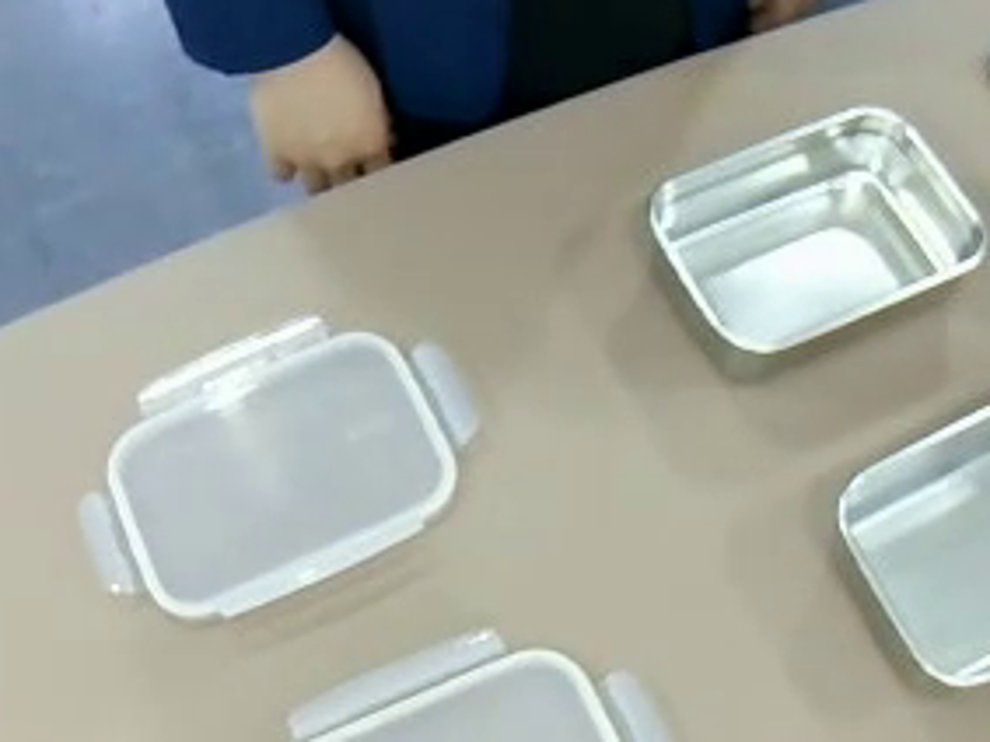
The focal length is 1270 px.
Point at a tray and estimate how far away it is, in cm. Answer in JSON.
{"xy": [799, 236], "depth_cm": 77.0}
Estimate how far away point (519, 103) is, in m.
0.858
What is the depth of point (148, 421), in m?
0.736
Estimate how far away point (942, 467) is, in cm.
67.8
